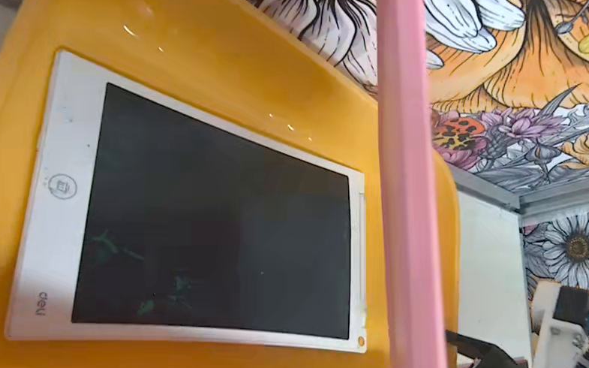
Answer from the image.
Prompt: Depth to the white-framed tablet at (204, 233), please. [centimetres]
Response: 37 centimetres

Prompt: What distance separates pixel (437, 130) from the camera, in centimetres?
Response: 56 centimetres

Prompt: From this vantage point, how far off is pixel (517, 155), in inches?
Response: 24 inches

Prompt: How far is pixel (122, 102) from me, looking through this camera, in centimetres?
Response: 36 centimetres

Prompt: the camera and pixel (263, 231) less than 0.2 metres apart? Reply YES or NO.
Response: NO

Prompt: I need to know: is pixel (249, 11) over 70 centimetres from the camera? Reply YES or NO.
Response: NO

